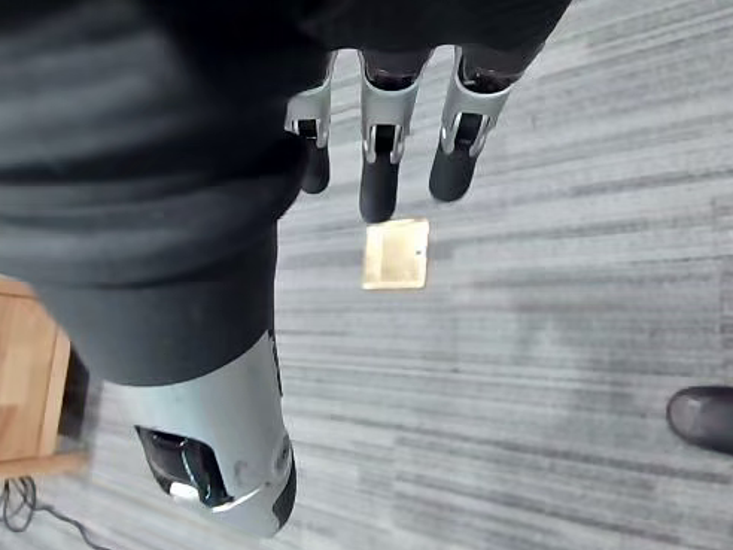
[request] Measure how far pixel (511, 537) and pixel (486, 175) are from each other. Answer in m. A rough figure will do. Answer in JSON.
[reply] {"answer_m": 0.49}
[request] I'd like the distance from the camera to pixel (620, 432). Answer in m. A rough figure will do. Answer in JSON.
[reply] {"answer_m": 0.56}
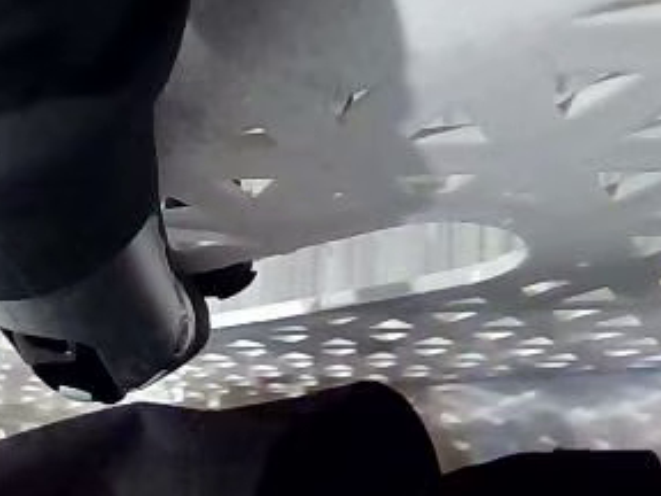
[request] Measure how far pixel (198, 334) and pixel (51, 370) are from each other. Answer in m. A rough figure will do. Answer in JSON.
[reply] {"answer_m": 0.03}
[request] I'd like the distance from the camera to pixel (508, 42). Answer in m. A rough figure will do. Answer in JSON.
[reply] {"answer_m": 0.07}
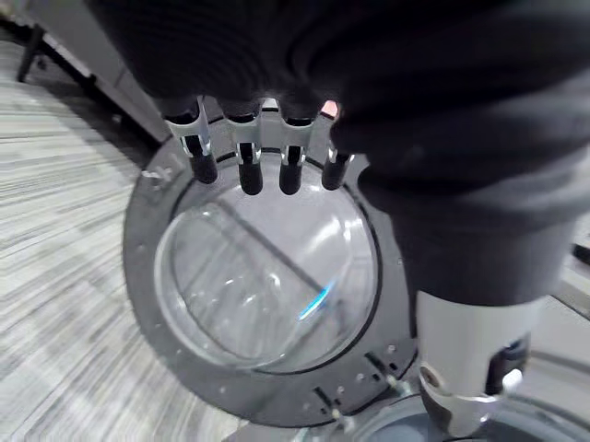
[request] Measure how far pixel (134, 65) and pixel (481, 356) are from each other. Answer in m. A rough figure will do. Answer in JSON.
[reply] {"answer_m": 0.13}
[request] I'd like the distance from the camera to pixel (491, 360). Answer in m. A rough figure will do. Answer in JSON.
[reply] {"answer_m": 0.09}
